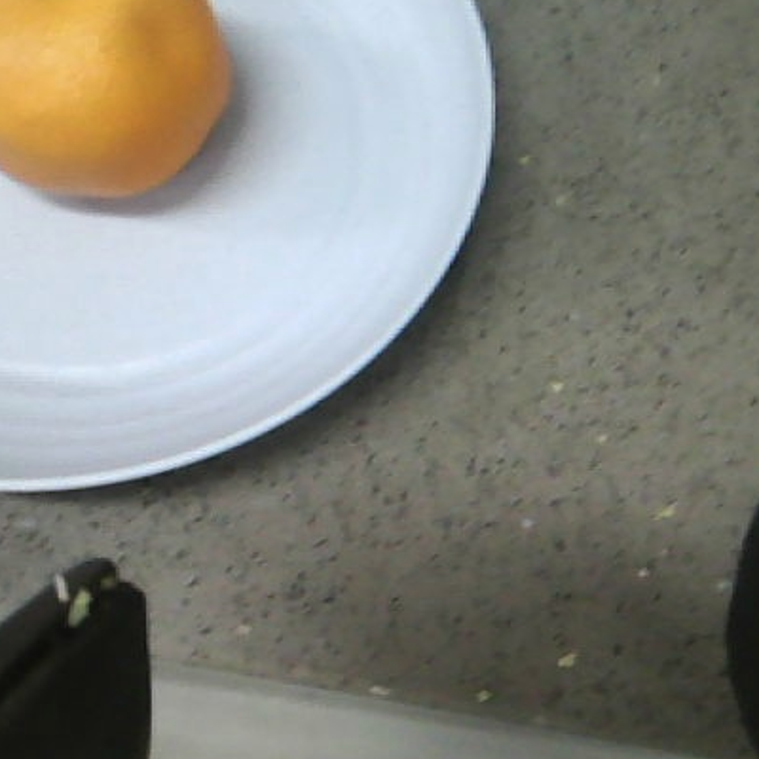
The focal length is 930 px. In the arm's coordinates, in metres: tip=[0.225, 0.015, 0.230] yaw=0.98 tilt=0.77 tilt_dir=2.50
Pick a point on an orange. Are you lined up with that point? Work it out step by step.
Orange: at (80, 57)
Where the gripper would land if lowered straight down: (417, 692)
Error right in the image: about -0.076 m
Error up in the image: about 0.135 m
Image right, in the arm's axes = (cos(yaw), sin(yaw)) = (cos(0.98), sin(0.98)) = (0.557, 0.830)
Image up, in the arm's axes = (-sin(yaw), cos(yaw)) = (-0.830, 0.557)
Move = error right * image right + error up * image up = -0.076 * (0.557, 0.830) + 0.135 * (-0.830, 0.557) = (-0.154, 0.012) m
New position = tip + move = (0.225, 0.015) + (-0.154, 0.012) = (0.071, 0.027) m
Length of the move = sqrt((-0.154)^2 + 0.012^2) = 0.154 m
Lined up (within 0.02 m)? 0.154 >= 0.02, so no
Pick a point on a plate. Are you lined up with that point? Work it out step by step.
Plate: at (16, 338)
Where the gripper would land if lowered straight down: (417, 692)
Error right in the image: about -0.105 m
Error up in the image: about 0.091 m
Image right, in the arm's axes = (cos(yaw), sin(yaw)) = (cos(0.98), sin(0.98)) = (0.557, 0.830)
Image up, in the arm's axes = (-sin(yaw), cos(yaw)) = (-0.830, 0.557)
Move = error right * image right + error up * image up = -0.105 * (0.557, 0.830) + 0.091 * (-0.830, 0.557) = (-0.134, -0.036) m
New position = tip + move = (0.225, 0.015) + (-0.134, -0.036) = (0.091, -0.021) m
Length of the move = sqrt((-0.134)^2 + (-0.036)^2) = 0.139 m
Lined up (within 0.02 m)? 0.139 >= 0.02, so no
